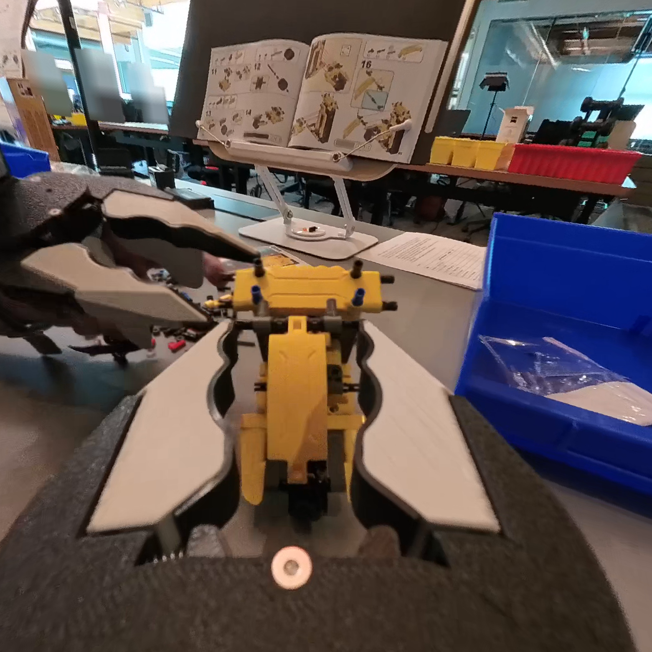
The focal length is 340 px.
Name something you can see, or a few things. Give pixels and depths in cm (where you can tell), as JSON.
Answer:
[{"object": "open instruction booklet", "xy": [315, 98], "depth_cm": 46.7}, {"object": "printed sheet", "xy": [429, 254], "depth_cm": 60.2}, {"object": "white stand", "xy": [307, 232], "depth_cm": 61.3}, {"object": "blue bin", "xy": [593, 432], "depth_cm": 19.4}, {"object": "clear plastic bag", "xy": [559, 371]}]

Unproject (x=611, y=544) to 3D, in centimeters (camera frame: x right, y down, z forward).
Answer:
(15.4, 12.1, 18.6)

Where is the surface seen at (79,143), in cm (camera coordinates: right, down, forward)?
(-263.8, -190.4, 357.0)

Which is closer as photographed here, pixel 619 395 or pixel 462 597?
pixel 462 597

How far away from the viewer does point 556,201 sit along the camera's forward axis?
1552mm

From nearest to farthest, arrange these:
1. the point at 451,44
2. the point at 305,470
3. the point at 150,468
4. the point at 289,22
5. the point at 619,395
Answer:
the point at 150,468
the point at 305,470
the point at 619,395
the point at 451,44
the point at 289,22

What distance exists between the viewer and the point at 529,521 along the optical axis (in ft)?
0.21

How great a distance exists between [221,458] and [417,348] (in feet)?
0.96

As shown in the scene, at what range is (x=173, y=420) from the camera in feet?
0.26

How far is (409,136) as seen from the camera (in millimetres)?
438

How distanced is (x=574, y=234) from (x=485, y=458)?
0.42 meters

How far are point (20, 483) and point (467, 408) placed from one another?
0.24 metres

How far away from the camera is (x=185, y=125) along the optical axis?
1.950ft

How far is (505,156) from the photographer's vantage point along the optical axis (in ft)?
5.19

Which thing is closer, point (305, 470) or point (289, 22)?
point (305, 470)

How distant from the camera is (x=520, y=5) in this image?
5716 mm

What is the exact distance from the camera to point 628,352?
0.37 metres

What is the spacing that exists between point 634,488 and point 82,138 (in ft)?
15.52
